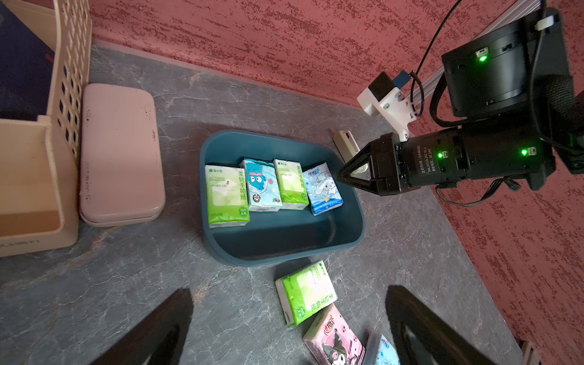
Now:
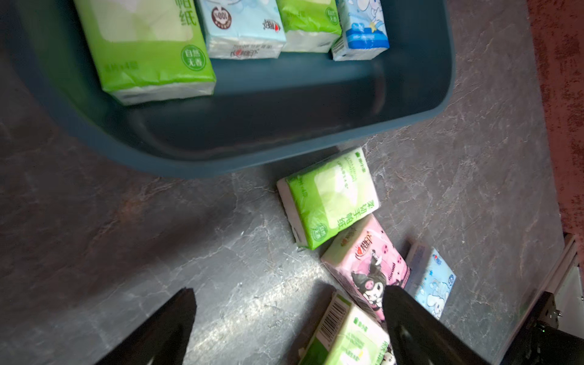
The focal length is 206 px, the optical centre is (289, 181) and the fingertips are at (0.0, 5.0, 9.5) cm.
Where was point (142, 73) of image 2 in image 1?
[223, 217]
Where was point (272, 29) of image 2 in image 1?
[276, 201]
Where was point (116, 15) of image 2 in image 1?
[218, 196]
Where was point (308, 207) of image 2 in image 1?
[294, 295]
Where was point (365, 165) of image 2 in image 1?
[325, 271]
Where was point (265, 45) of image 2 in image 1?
[272, 207]
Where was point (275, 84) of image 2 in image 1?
[275, 224]
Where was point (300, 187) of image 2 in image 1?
[289, 283]
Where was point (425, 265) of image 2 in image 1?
[377, 348]
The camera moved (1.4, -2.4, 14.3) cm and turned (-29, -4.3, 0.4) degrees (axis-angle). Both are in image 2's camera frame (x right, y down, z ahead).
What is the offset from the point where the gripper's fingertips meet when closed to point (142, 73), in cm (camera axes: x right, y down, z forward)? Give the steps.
In image 1: (223, 217)
Lens distortion: small
With the camera's turn undone = (223, 217) rotated by (29, 4.3, -0.4) degrees = (238, 110)
Disparity in x = 238 − 142 = 96 px
Pixels from centre = 238 − 289 = -51 px
Depth = (focal length × move right − pixels from centre × move ahead) ÷ disparity = (206 × 1.4 − (-51) × 14.3) ÷ 96 = (288.4 − (-729.3)) ÷ 96 = 1017.7 ÷ 96 = 10.6 cm
Right of the camera ≈ -7.6 cm
Down from the camera ≈ -5.2 cm
From the fingertips = (right, down, depth) − fingertips = (-7.6, -5.2, 10.6) − (0.0, 5.0, 9.5) = (-7.6, -10.2, 1.1) cm
Would the fingertips close on that exact spot? no
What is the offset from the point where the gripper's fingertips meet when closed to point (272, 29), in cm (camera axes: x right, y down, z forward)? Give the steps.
In image 1: (276, 201)
Lens distortion: small, but non-square pixels can throw off triangulation
Depth ≈ 13.3 cm
Right of the camera ≈ -1.1 cm
Down from the camera ≈ -9.2 cm
From the fingertips = (right, down, depth) − fingertips = (-1.1, -9.2, 13.3) − (0.0, 5.0, 9.5) = (-1.1, -14.2, 3.8) cm
Would the fingertips close on that exact spot? no
